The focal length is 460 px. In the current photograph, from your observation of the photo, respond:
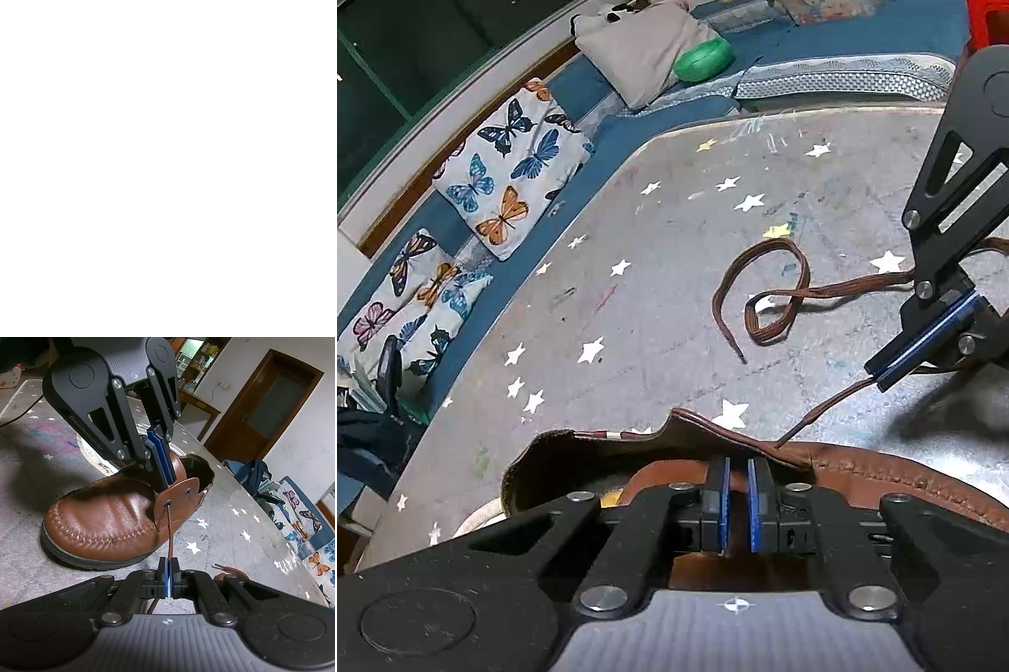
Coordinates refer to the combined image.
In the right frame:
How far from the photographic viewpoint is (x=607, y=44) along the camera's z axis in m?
1.792

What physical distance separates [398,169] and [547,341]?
2270mm

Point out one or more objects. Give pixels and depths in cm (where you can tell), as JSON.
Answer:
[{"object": "taut lace", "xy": [823, 411]}, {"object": "table", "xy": [767, 297], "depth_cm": 31.0}]

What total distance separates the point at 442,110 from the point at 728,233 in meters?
2.463

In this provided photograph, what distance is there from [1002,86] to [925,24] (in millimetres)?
1526

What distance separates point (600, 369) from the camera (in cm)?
36.5

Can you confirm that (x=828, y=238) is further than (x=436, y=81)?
No

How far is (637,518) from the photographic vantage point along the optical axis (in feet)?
0.306

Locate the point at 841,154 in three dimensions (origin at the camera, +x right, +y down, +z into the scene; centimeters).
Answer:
(14.6, -16.5, 36.8)

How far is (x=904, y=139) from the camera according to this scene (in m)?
0.335

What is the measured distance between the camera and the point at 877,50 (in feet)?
3.658

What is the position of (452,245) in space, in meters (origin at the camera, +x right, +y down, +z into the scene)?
(-0.890, -0.362, 1.671)

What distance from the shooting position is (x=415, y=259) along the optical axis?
1544 mm

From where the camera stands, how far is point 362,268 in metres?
1.625

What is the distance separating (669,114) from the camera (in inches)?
65.03

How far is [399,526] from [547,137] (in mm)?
1638

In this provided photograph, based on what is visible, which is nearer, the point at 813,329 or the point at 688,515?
the point at 688,515

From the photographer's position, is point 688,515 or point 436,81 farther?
point 436,81
